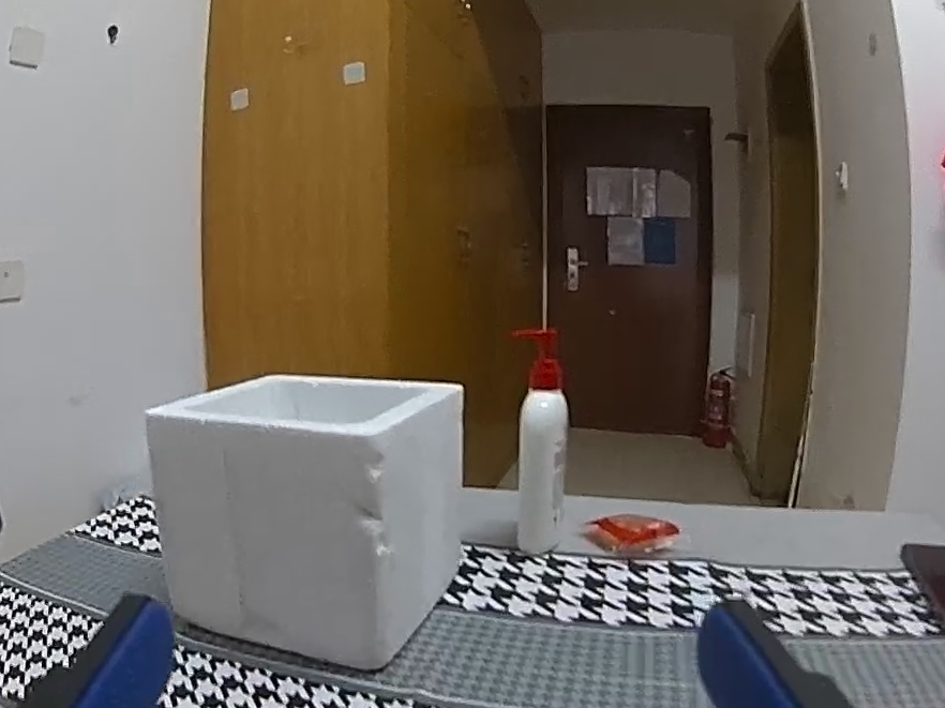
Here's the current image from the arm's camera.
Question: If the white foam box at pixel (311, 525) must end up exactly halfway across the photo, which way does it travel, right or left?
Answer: right

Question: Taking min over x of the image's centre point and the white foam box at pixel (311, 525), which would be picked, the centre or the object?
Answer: the object

